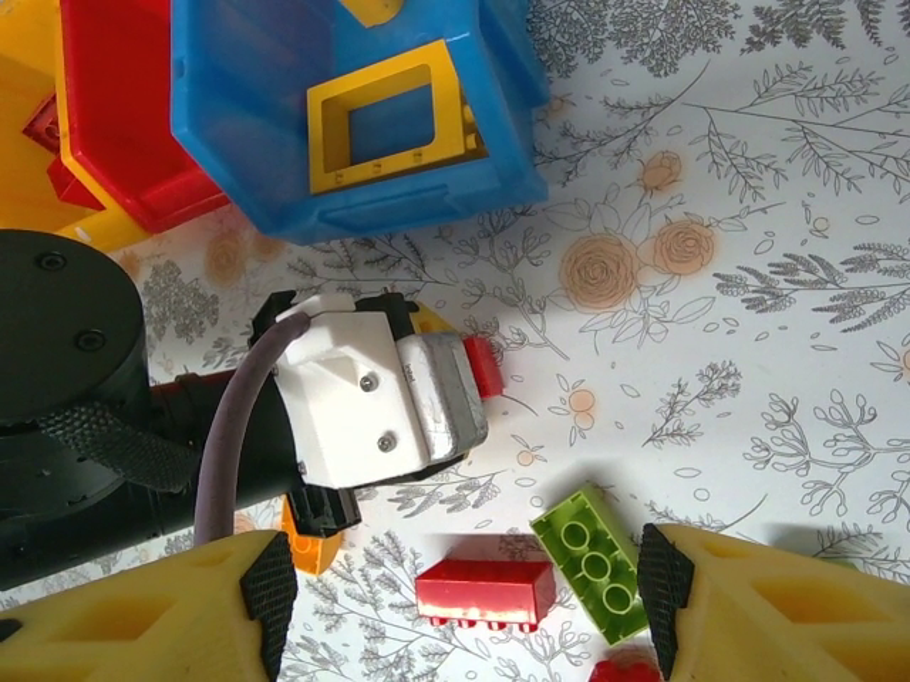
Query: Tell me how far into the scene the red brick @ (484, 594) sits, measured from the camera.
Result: 26.2 cm
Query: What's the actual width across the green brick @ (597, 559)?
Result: 3.5 cm
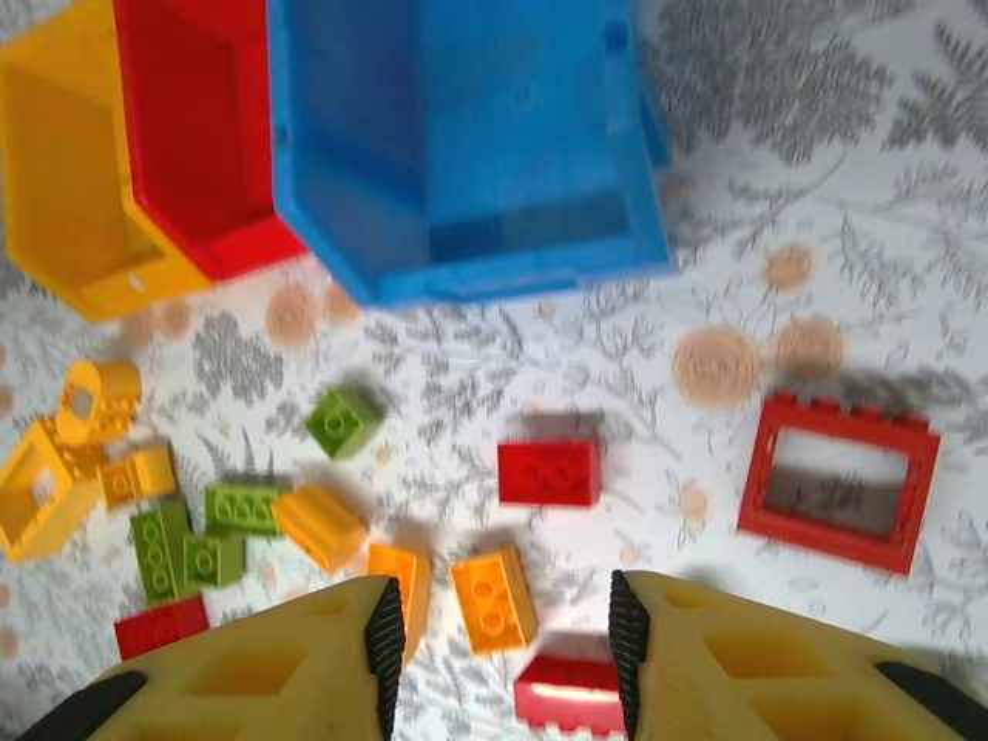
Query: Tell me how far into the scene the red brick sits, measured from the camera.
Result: 29.6 cm
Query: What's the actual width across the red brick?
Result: 3.4 cm
